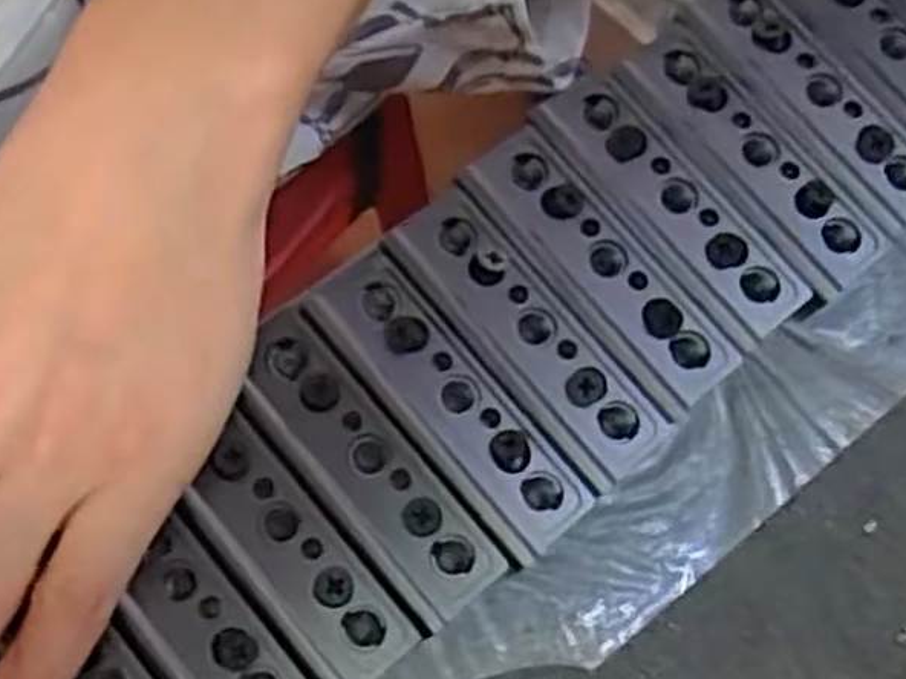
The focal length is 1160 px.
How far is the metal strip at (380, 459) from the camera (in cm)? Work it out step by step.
Edges: (257, 339), (471, 598)
True span ≈ 8.5 cm
Span in pixels = √((471 − 257)² + (598 − 339)²) = 336 px
Depth = focal length × true span / span in pixels = 1160 × 8.5 / 336 = 29.3 cm
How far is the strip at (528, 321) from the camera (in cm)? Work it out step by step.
Edges: (418, 213), (643, 468)
True span ≈ 9.1 cm
Span in pixels = √((643 − 418)² + (468 − 213)²) = 340 px
Depth = focal length × true span / span in pixels = 1160 × 9.1 / 340 = 31.0 cm
